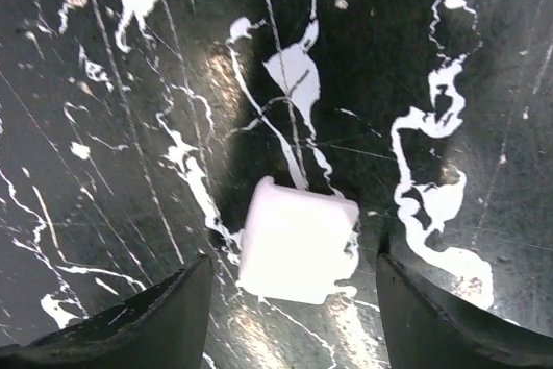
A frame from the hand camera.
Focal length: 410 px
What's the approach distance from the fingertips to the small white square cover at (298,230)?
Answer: About 0.005 m along the axis.
